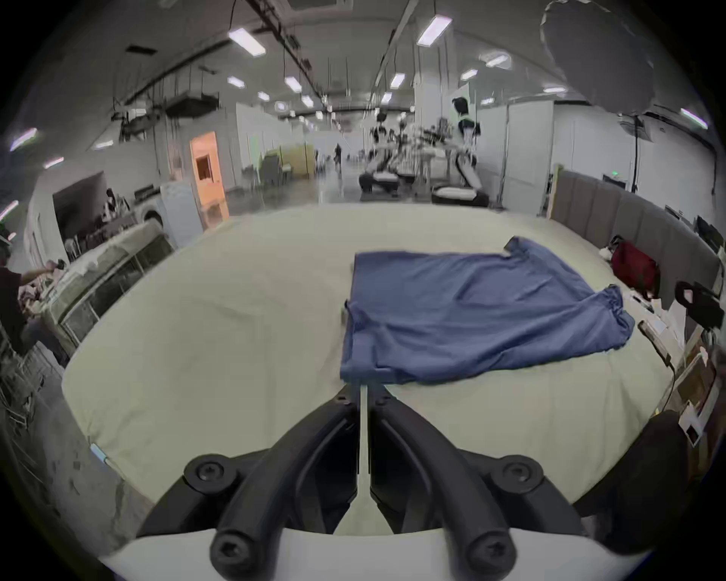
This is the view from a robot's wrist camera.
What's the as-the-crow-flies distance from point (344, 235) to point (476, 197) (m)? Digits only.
2.287
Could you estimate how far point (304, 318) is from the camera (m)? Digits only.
0.336
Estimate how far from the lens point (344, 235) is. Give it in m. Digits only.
0.643
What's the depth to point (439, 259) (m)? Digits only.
0.474
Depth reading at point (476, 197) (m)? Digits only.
2.181
